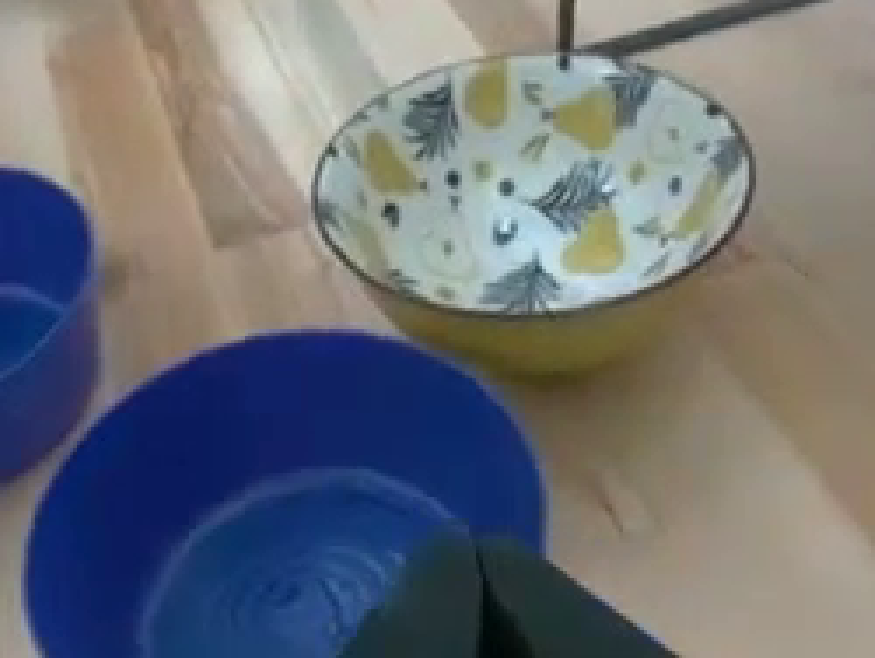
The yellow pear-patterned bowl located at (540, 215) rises 6 cm from the table.
